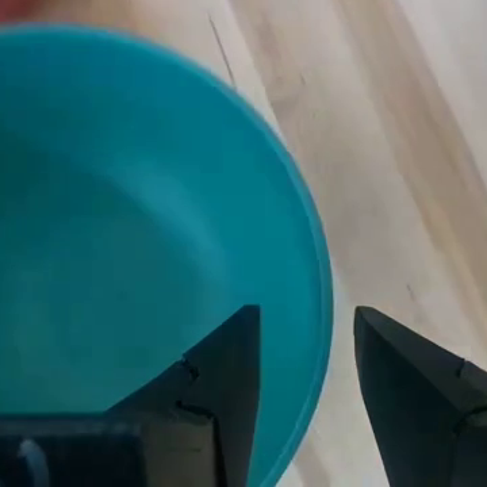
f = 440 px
Is the blue bowl located at <73, 209> less than 7.5 centimeters from the gripper's fingertips?
Answer:
no
